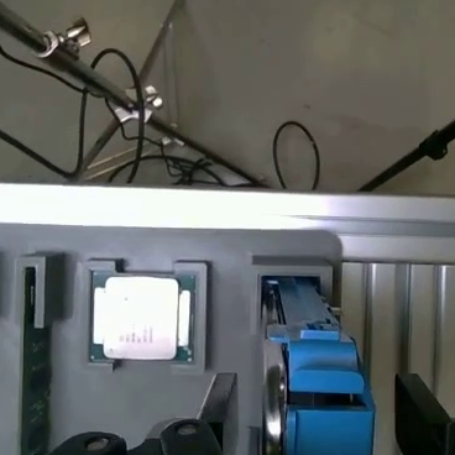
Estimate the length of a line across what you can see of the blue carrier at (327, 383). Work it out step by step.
Physical span ≈ 1.8 cm
Edge pixels: (285, 388), (365, 379)
Span in pixels = sqrt((365 - 285)^2 + (388 - 379)^2) = 81 px
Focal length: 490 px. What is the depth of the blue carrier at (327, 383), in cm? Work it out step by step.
Distance = focal length * physical span / span in pixels = 490 * 1.8 / 81 = 10.9 cm
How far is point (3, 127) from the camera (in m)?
1.085
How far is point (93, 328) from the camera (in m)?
0.251
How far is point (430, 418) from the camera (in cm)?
11.6
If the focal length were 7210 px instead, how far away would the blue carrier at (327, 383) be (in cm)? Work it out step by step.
Distance = focal length * physical span / span in pixels = 7210 * 1.8 / 81 = 160.2 cm
